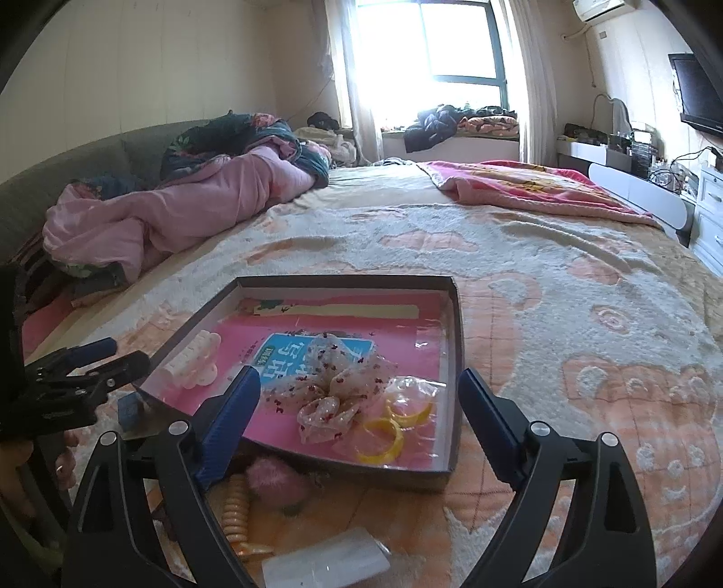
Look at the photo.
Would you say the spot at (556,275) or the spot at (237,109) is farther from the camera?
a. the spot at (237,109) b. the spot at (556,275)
a

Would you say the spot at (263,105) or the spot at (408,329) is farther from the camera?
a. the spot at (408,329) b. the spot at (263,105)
b

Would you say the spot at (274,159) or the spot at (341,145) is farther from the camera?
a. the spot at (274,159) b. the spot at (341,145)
b

